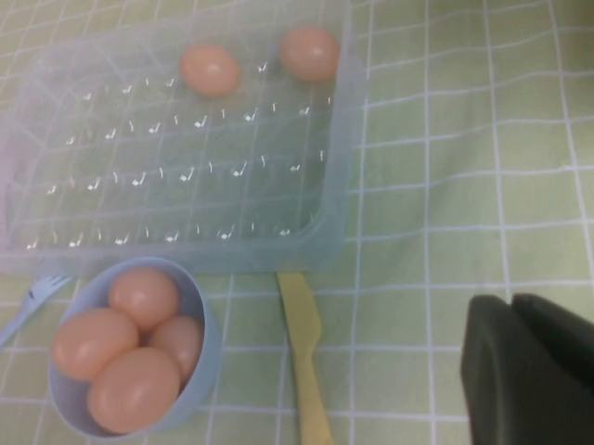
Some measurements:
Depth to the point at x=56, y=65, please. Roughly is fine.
22 inches
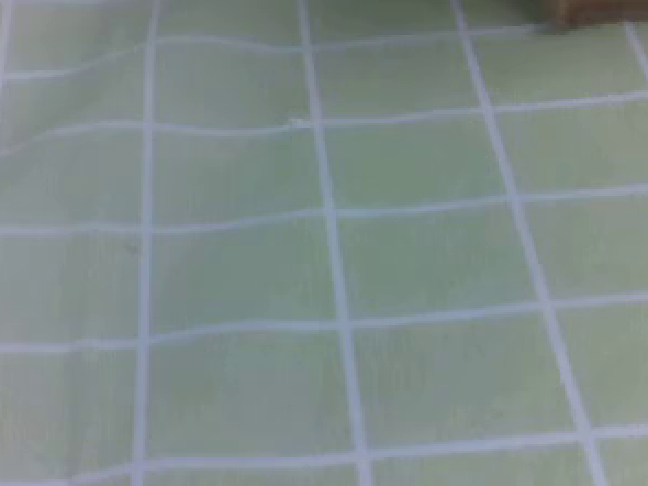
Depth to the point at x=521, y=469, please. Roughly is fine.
11 inches
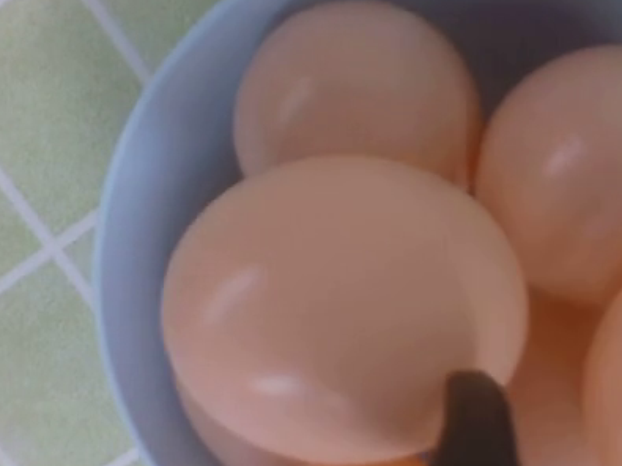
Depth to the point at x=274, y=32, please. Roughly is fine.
7 inches
